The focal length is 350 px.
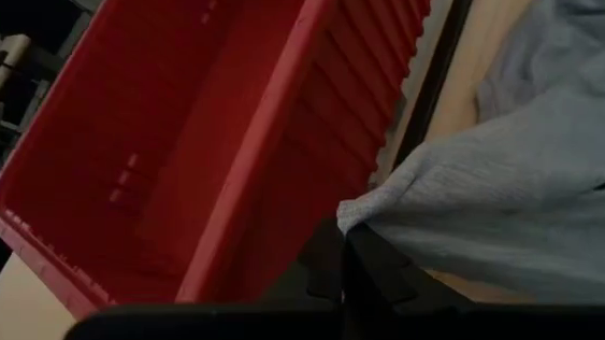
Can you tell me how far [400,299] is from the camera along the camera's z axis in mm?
59

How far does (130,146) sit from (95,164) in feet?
0.189

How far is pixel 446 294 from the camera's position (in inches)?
2.38

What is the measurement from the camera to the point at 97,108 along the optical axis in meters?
0.519

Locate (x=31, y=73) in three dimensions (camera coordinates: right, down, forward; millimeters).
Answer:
(-1423, -506, 1869)

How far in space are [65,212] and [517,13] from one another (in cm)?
66.0

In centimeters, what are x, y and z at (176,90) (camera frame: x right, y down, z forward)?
(-21.6, -13.6, 60.8)

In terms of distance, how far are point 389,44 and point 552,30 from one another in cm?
17.5

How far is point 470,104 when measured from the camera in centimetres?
41.3

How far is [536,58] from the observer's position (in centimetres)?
36.1

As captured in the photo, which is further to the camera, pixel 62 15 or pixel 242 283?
pixel 62 15

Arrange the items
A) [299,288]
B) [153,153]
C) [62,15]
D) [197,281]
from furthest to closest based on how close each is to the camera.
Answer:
1. [62,15]
2. [153,153]
3. [197,281]
4. [299,288]

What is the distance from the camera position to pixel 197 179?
1.837 ft

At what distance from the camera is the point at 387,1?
0.362 meters

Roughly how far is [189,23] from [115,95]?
7.07 inches

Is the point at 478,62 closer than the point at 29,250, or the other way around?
the point at 29,250

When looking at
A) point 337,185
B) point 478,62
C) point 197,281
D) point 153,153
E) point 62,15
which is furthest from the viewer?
point 62,15

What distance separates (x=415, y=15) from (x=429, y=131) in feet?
0.464

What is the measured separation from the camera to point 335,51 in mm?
297

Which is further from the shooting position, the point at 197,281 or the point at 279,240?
the point at 279,240

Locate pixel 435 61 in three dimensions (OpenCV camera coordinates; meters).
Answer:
(0.174, -0.141, 0.448)

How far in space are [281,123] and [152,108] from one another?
16.76 inches

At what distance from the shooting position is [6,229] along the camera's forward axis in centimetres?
38.8
